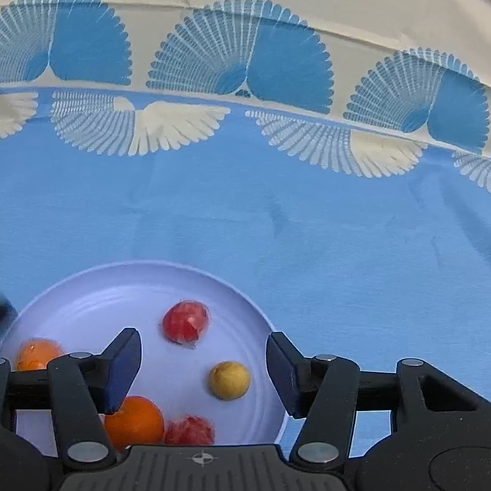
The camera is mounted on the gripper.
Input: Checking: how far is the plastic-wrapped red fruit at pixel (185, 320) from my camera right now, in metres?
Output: I'd estimate 0.270 metres.
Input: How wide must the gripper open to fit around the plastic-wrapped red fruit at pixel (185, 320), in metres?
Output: 0.030 metres wide.
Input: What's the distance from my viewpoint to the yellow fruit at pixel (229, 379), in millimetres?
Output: Somewhere near 240 millimetres.
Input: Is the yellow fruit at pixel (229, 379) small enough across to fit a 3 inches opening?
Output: yes
